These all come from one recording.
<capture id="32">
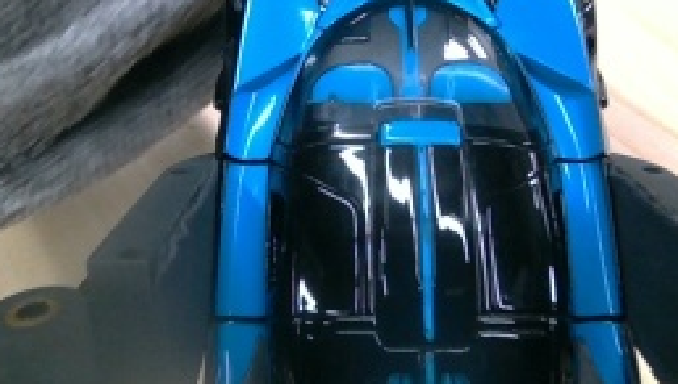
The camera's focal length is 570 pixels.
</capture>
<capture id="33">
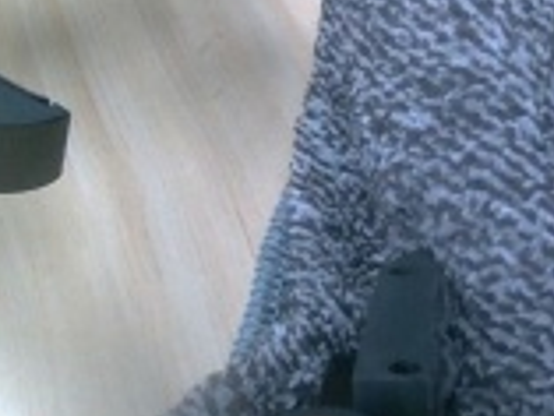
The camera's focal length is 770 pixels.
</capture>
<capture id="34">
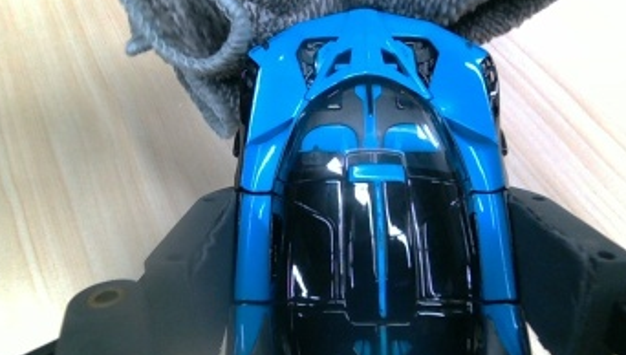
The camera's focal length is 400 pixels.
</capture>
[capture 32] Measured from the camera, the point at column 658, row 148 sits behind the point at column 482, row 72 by 120 millimetres.
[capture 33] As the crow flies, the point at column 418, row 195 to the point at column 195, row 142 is 93 millimetres.
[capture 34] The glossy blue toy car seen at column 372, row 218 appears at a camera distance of 79 millimetres.
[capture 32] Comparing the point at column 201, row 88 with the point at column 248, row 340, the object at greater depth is the point at column 201, row 88.
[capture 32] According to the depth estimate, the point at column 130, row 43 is 128 millimetres from the camera.
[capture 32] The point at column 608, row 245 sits 80 millimetres from the camera.
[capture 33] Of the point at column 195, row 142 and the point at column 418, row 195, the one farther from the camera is the point at column 195, row 142.
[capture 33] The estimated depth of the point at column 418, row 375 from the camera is 63 millimetres.
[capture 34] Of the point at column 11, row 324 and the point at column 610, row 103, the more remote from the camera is the point at column 610, row 103.
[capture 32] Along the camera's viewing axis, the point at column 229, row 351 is 79 millimetres out.
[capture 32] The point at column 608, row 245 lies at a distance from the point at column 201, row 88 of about 111 millimetres.
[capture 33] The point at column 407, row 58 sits 96 millimetres from the camera.
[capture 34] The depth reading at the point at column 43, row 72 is 248 millimetres.
